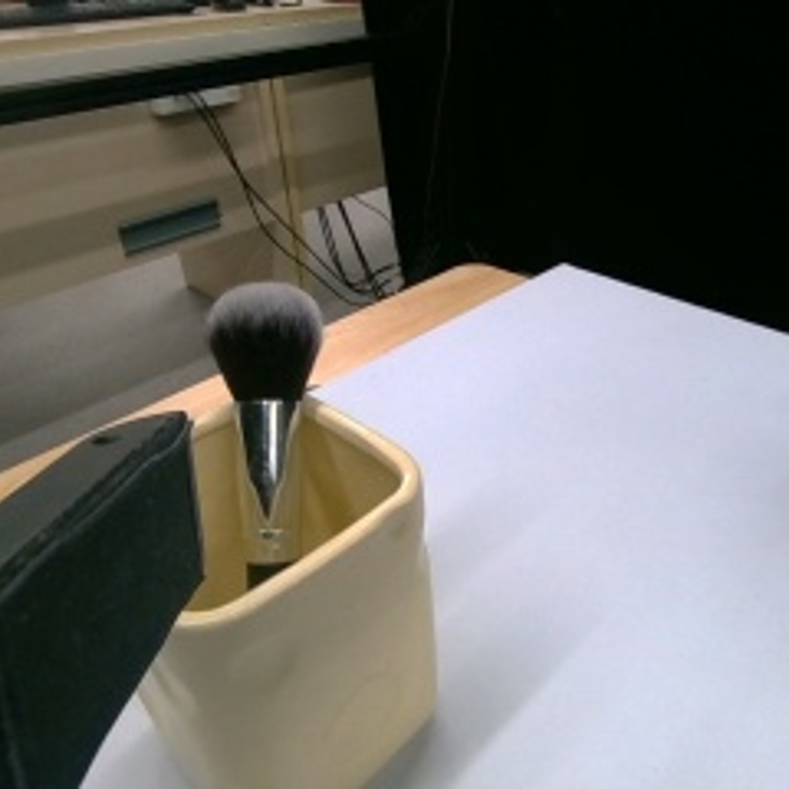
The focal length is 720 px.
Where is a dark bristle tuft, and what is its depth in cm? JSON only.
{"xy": [264, 313], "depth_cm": 21.3}
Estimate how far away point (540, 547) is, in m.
0.326
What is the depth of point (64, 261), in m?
1.306
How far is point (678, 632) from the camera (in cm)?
28.4
